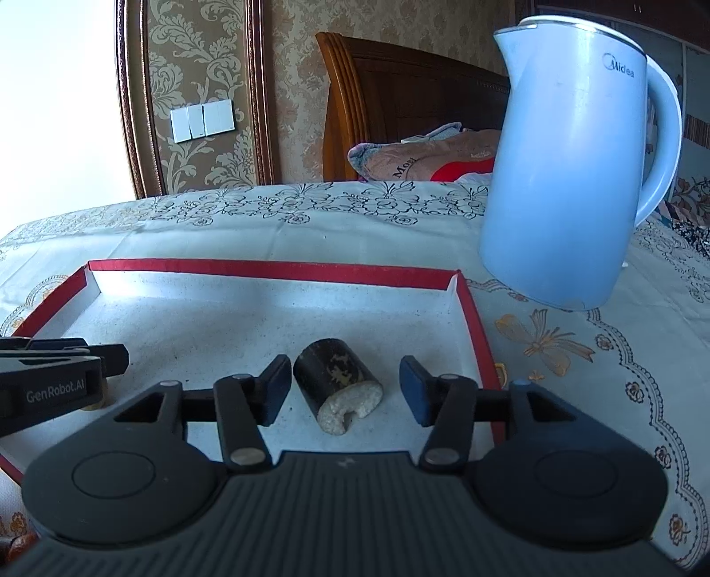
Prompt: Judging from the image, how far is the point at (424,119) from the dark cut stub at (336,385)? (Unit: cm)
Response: 135.8

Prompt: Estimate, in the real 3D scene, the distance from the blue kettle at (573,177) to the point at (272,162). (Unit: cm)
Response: 89.9

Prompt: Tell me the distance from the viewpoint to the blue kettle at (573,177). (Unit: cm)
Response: 19.3

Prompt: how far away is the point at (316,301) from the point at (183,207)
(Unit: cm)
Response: 31.7

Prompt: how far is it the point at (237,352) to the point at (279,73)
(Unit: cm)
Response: 98.1

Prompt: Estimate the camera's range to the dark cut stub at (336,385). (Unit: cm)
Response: 14.1

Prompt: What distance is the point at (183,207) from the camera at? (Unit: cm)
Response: 43.1

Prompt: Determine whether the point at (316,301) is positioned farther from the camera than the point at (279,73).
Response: nope

